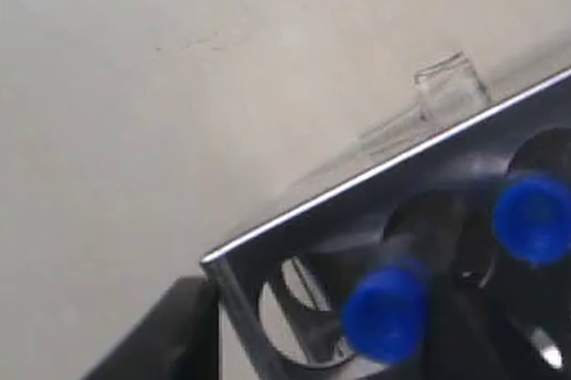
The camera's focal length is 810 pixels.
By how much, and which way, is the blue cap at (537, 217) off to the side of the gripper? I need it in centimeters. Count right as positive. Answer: 3
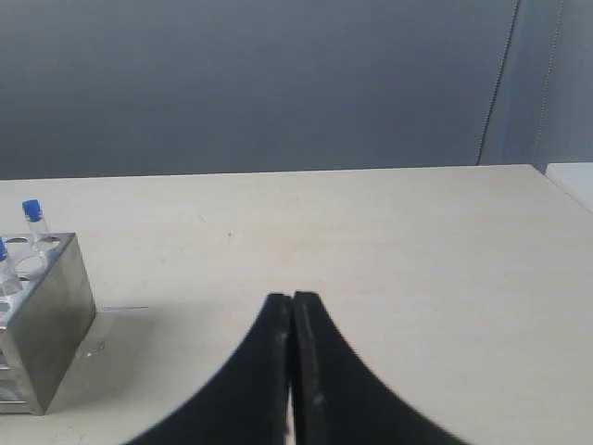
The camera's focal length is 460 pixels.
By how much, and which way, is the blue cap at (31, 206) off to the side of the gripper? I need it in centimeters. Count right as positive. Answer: -20
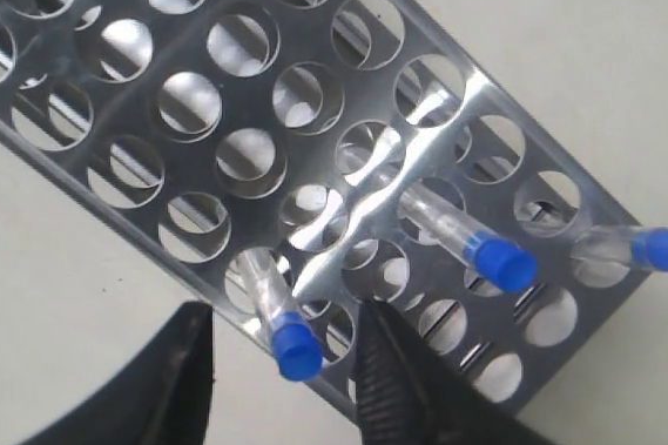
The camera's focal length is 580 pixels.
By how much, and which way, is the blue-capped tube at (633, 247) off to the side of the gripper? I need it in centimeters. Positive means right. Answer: 10
